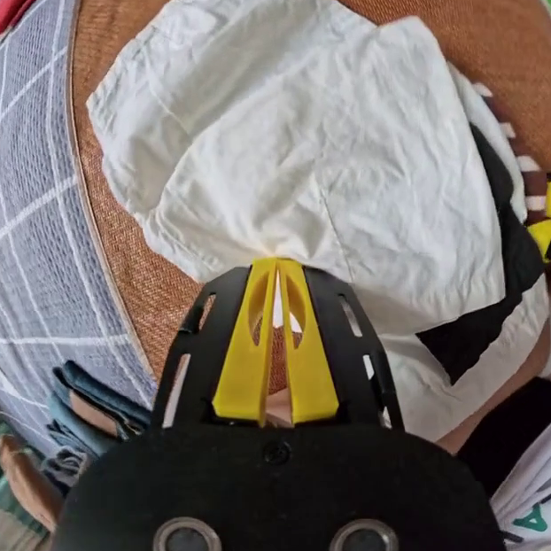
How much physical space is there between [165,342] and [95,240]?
200 millimetres

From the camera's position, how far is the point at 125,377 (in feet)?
1.398

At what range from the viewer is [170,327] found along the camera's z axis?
0.365m

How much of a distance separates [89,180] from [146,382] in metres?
0.375

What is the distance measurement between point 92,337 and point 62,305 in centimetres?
10.0

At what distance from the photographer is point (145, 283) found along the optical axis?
1.156 ft

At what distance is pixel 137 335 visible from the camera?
0.378m

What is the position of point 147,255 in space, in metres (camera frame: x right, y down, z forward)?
(-0.189, -0.028, 0.339)

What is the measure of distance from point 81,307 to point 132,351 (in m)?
0.136

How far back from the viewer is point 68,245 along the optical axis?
35.3cm

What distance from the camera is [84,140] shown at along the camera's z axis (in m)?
0.293

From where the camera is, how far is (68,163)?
1.010 ft

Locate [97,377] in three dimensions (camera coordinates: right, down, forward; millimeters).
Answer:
(-391, 229, 444)

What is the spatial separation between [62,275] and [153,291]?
226mm

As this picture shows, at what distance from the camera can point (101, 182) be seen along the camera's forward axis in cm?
31.3

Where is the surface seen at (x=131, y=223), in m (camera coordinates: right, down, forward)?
(-0.213, -0.074, 0.328)

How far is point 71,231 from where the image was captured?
34.3 cm
